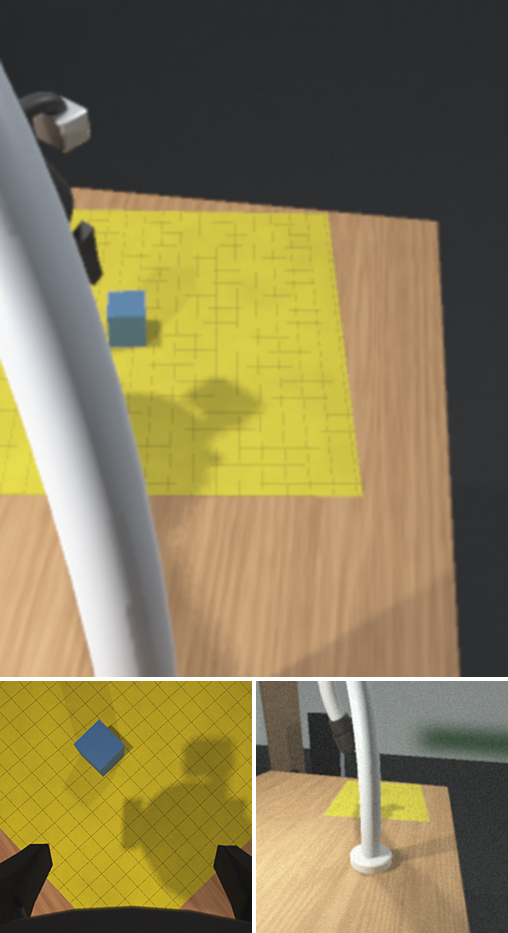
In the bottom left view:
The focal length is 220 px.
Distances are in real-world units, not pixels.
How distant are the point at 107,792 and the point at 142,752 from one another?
0.188 feet

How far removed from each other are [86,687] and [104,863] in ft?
0.62

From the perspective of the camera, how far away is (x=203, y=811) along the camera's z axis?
240mm

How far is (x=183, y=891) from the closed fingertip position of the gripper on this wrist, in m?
0.17

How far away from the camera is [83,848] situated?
23.5cm

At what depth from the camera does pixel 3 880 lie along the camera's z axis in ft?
0.20

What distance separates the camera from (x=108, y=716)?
0.784 feet

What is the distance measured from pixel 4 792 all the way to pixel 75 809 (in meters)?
0.07

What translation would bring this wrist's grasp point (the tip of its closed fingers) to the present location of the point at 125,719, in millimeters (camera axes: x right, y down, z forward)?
(-3, -114, 150)

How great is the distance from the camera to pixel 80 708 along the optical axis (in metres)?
0.24

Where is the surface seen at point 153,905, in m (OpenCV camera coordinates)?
(0.029, 0.105, 0.235)

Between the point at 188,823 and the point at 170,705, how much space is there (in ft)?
0.42

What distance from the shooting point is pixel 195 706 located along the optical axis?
0.24 metres

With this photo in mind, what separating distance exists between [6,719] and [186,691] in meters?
0.20

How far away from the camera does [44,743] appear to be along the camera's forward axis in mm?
236

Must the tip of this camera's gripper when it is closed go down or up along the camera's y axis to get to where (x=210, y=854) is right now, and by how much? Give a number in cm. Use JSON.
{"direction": "down", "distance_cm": 3.2}

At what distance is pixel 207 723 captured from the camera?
0.24 meters

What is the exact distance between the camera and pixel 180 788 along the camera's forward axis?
0.786ft

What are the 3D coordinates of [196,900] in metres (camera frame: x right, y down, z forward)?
(0.076, 0.101, 0.238)

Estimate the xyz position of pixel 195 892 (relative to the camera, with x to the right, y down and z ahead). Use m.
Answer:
(0.075, 0.092, 0.238)

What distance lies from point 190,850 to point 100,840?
3.85 inches
